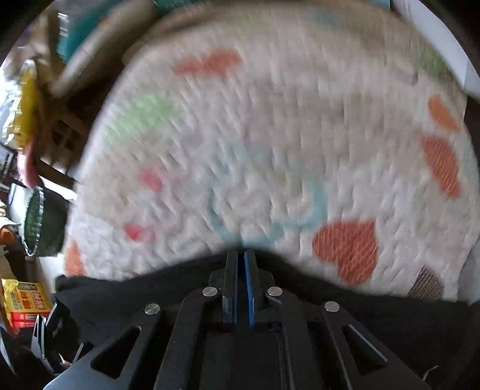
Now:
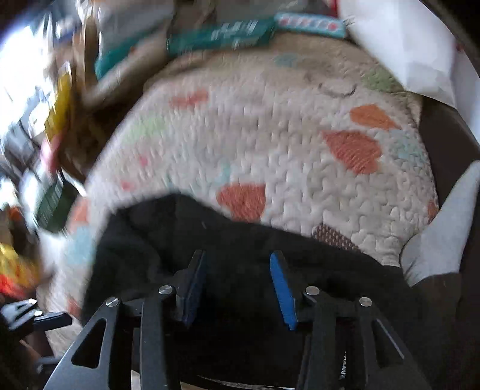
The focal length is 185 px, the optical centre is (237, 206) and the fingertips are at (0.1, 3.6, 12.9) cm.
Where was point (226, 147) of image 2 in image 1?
[304, 151]
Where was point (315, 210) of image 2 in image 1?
[421, 251]
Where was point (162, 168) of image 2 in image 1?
[195, 194]
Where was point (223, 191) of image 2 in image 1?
[322, 238]
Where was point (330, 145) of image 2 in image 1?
[428, 157]
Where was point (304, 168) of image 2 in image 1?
[408, 191]
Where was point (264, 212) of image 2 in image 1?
[377, 266]
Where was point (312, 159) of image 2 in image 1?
[414, 177]
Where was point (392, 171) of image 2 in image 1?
[468, 193]
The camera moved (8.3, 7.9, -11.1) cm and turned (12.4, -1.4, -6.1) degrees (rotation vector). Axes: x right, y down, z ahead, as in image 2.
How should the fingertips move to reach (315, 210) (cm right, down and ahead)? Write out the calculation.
In image 1: (421, 251)
Lens distortion: too large to triangulate
Depth by eye ≈ 19.9 cm
Right of the camera ≈ 9.0 cm
Down from the camera ≈ 0.4 cm
Offset = (right, down, depth) − fingertips = (9.0, 0.4, 19.9) − (0.1, 3.6, 12.9) = (8.9, -3.2, 7.0) cm
Between the fingers? no
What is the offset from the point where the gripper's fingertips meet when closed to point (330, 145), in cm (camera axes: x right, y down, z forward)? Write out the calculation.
In image 1: (428, 157)
Lens distortion: too large to triangulate
Depth by eye ≈ 22.5 cm
Right of the camera ≈ 13.0 cm
Down from the camera ≈ -8.5 cm
Offset = (right, down, depth) − fingertips = (13.0, -8.5, 22.5) − (0.1, 3.6, 12.9) = (12.9, -12.1, 9.6) cm
Between the fingers? no
